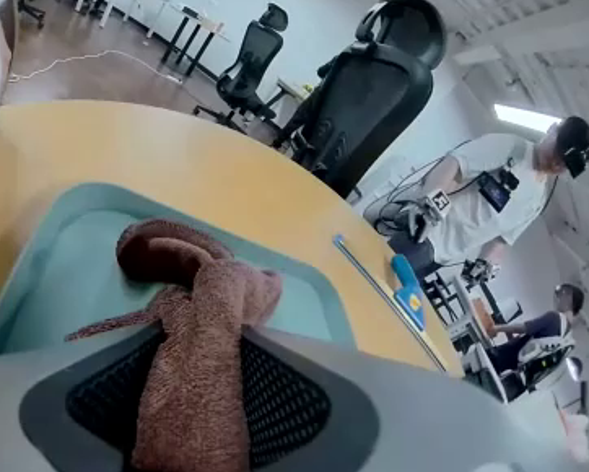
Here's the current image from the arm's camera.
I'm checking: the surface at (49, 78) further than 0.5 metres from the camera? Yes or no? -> Yes
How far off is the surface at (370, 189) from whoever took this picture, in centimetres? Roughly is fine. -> 398 centimetres
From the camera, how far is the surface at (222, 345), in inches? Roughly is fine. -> 4 inches
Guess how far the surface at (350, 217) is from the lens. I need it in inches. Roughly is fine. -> 21 inches
